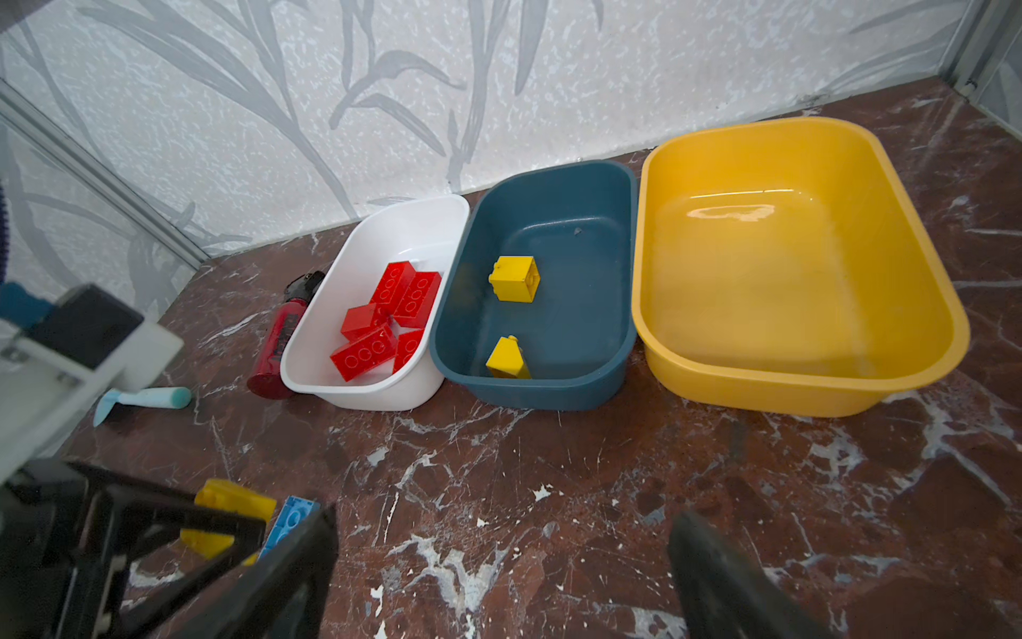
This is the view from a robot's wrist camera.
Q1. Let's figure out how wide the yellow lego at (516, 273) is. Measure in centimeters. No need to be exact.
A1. about 5 centimeters

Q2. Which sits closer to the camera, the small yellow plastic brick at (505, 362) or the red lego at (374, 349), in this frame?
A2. the small yellow plastic brick

